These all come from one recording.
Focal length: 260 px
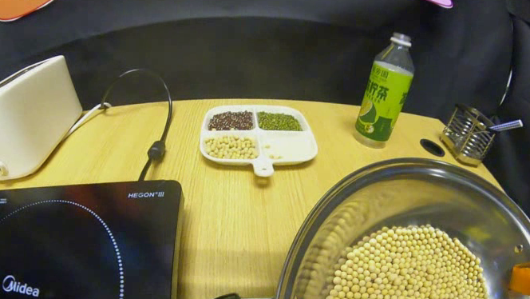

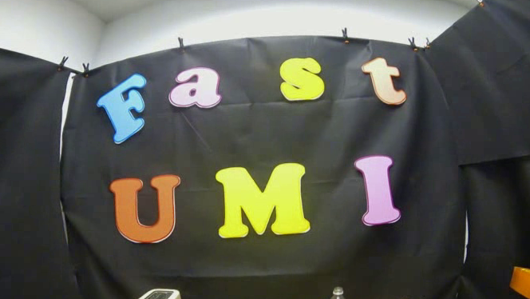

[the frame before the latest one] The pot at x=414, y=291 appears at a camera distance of 0.157 m.
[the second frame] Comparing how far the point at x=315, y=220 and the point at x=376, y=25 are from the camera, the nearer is the point at x=315, y=220.
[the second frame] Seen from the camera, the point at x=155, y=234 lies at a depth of 0.918 m.
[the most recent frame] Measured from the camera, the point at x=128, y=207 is 0.946 m away.
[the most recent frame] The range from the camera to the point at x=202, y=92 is 1.084 m.
